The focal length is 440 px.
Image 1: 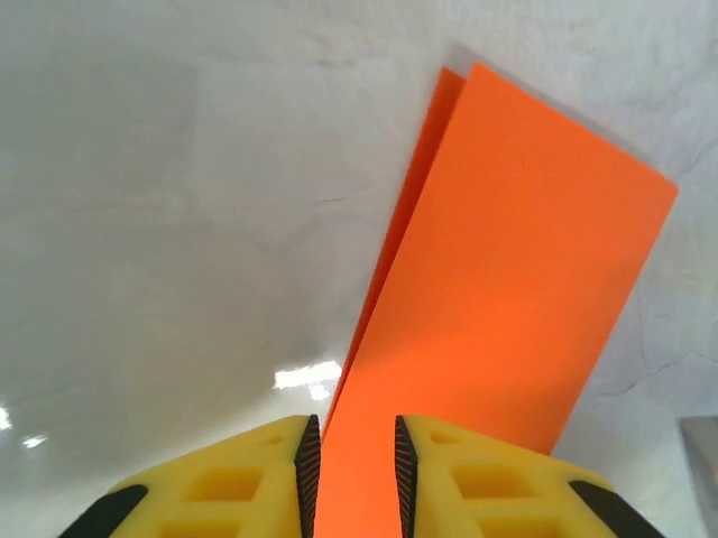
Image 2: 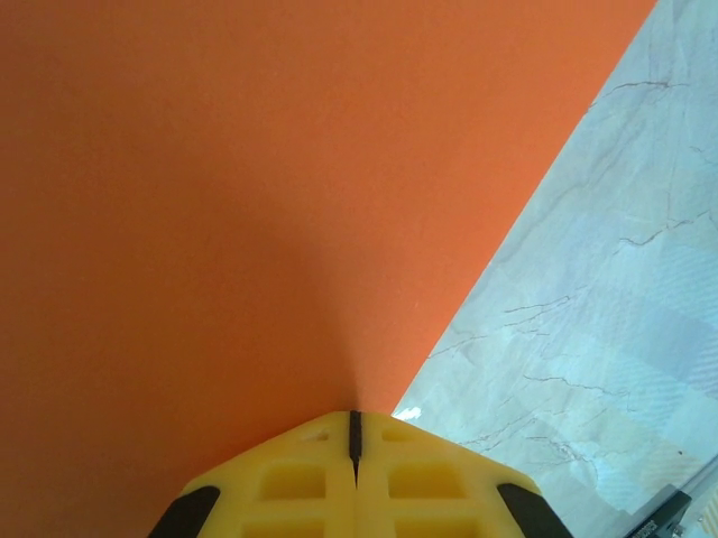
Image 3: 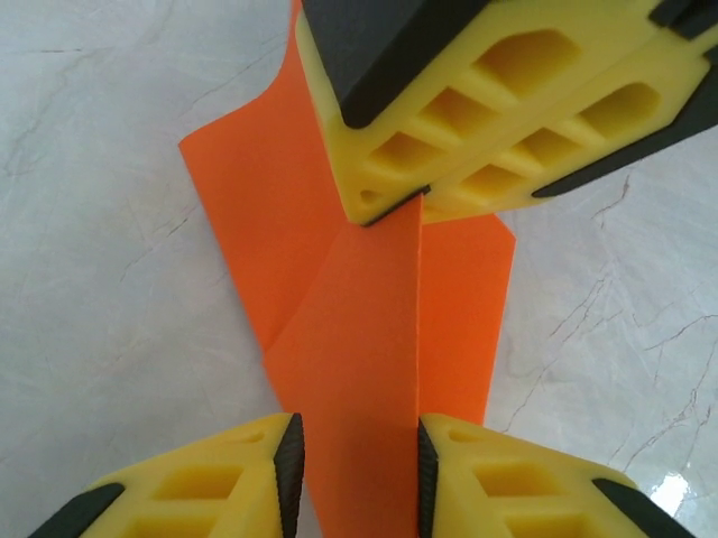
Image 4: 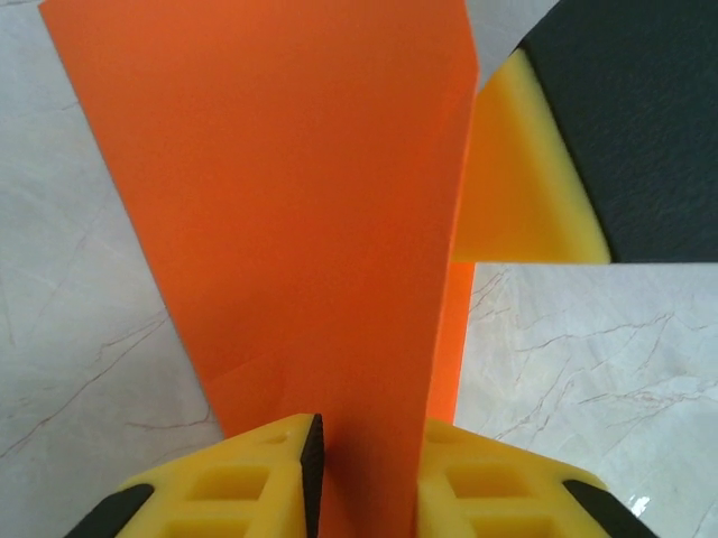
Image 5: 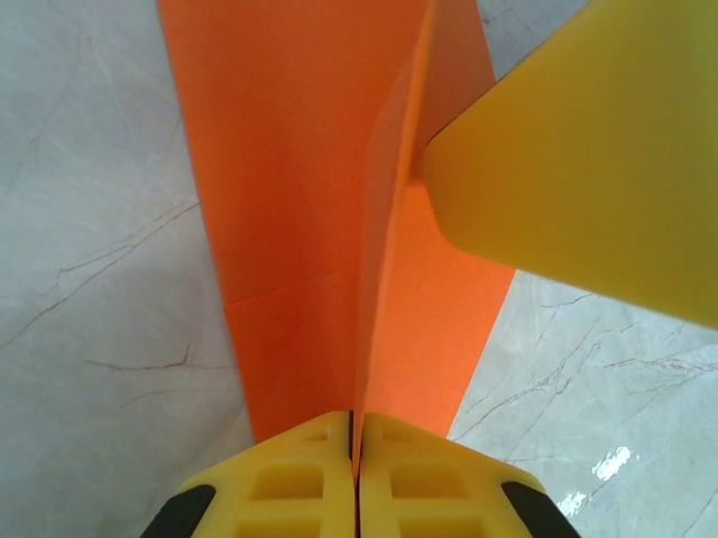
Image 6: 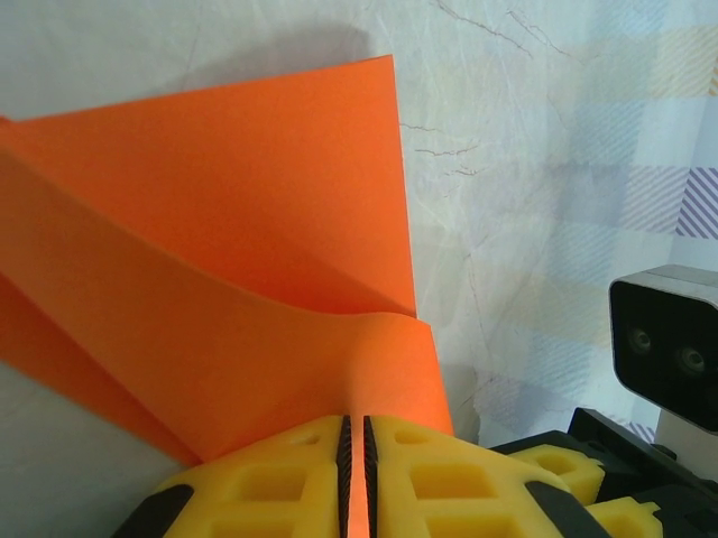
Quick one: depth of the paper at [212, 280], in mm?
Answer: 65
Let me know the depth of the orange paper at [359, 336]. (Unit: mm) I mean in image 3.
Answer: 99
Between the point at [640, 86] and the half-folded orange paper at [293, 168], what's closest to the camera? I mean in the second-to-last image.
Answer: point at [640, 86]
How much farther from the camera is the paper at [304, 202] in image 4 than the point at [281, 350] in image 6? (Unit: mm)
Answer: 46
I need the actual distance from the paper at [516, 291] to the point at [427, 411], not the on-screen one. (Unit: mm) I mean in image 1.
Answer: 44
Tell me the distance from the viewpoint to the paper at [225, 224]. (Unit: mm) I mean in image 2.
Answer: 62
